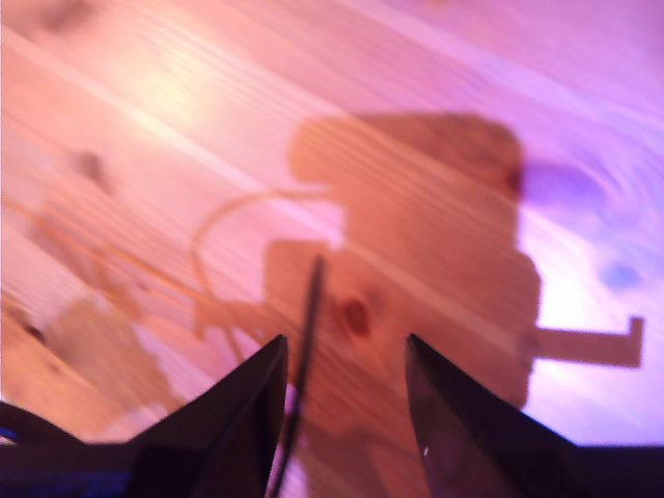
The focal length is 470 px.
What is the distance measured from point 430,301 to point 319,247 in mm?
55

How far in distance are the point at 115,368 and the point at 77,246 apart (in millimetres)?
68

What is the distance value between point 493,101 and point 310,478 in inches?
7.17

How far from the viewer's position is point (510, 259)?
189mm

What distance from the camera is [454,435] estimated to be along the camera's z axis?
9.2 cm

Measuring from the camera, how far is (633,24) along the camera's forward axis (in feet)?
0.580

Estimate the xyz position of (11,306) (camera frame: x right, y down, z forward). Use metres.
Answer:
(-0.184, 0.031, 0.265)

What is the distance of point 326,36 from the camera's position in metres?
0.211

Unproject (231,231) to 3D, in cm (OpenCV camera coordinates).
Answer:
(-5.1, -0.9, 22.5)

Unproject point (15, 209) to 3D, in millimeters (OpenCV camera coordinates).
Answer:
(-181, -24, 263)

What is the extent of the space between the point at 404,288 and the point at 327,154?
0.069m

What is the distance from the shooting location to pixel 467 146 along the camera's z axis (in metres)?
0.194

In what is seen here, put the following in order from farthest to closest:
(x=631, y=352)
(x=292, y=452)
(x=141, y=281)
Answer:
(x=141, y=281) > (x=292, y=452) > (x=631, y=352)

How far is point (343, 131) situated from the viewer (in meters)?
0.208

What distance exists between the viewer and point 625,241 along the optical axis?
0.178 meters

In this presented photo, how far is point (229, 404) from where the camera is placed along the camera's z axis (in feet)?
0.300

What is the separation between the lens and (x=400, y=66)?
0.661 ft

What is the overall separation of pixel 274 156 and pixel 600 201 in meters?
0.137

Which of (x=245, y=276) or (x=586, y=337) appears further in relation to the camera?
(x=245, y=276)

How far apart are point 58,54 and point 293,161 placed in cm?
15.1

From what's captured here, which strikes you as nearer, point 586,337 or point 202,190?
point 586,337

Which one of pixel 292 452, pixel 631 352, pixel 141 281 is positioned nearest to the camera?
pixel 631 352
